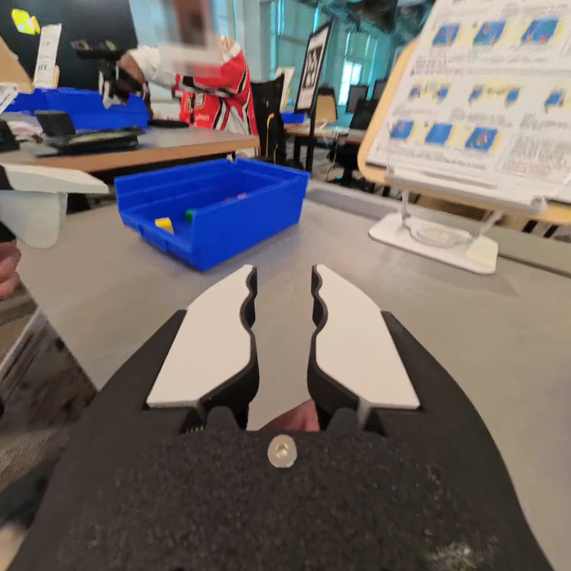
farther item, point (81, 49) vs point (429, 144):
point (81, 49)
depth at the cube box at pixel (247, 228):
40 cm
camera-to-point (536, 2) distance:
32 cm
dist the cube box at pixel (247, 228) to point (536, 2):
50 cm
